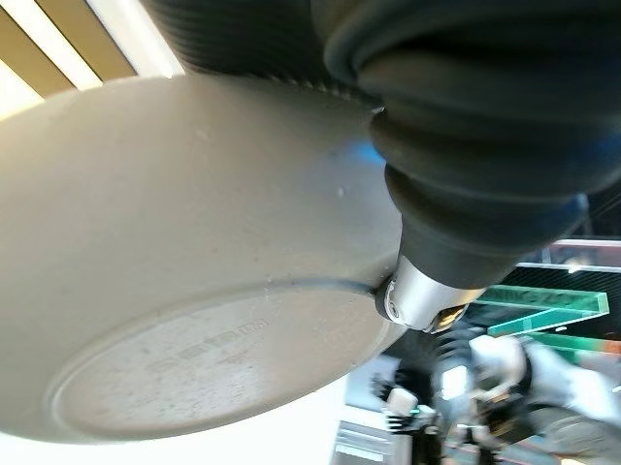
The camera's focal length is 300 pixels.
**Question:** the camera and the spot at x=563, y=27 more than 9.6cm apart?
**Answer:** no

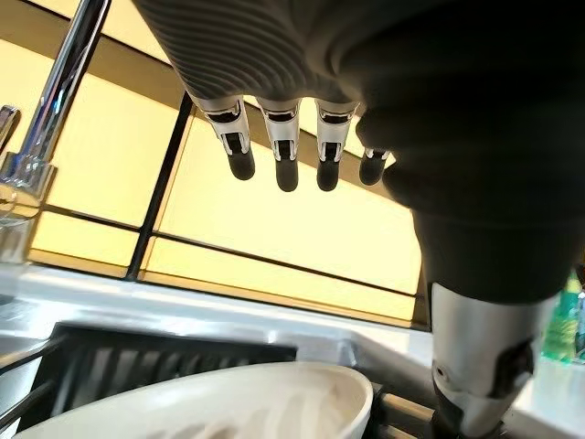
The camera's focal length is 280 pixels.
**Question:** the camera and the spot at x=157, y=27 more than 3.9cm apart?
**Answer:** yes

